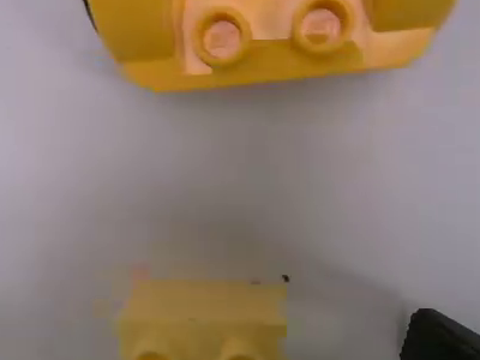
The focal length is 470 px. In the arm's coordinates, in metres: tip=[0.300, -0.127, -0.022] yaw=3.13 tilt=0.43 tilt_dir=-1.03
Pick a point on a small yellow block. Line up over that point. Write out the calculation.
Small yellow block: at (199, 351)
Going straight down, the gripper lands at: (181, 338)
Gap right in the image ≈ 0.005 m
Gap up in the image ≈ 0.002 m
Image right, in the arm's axes = (cos(yaw), sin(yaw)) = (cos(3.13), sin(3.13)) = (-1.000, 0.012)
Image up, in the arm's axes = (-sin(yaw), cos(yaw)) = (-0.012, -1.000)
Move = gap right · image right + gap up · image up = 0.005 · (-1.000, 0.012) + 0.002 · (-0.012, -1.000) = (-0.005, -0.002) m
Goal = tip + move = (0.300, -0.127) + (-0.005, -0.002) = (0.295, -0.129) m
Distance to move = √((-0.005)² + (-0.002)²) = 0.005 m
Lined up before moving (within 0.02 m)? 0.005 < 0.02, so yes
